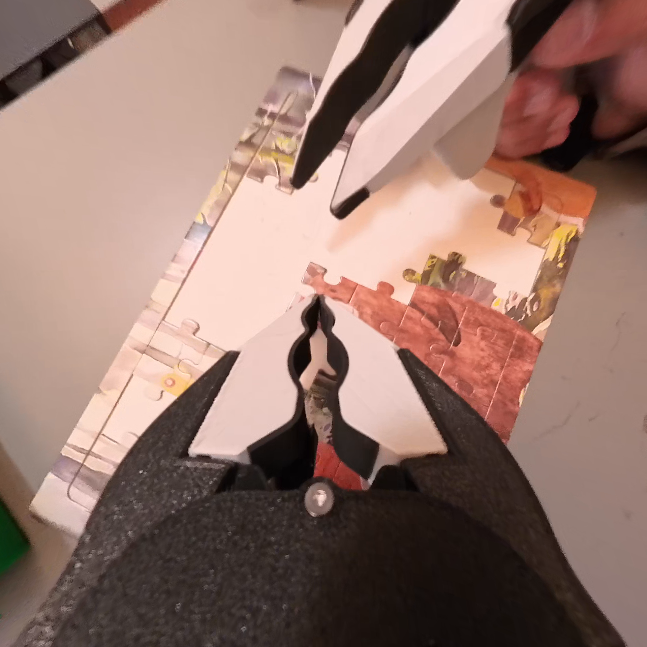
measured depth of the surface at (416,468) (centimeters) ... 6.1
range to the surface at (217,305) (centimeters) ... 15.9
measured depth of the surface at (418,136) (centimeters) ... 8.7
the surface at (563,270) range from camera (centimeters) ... 16.1
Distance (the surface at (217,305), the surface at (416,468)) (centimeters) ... 13.6
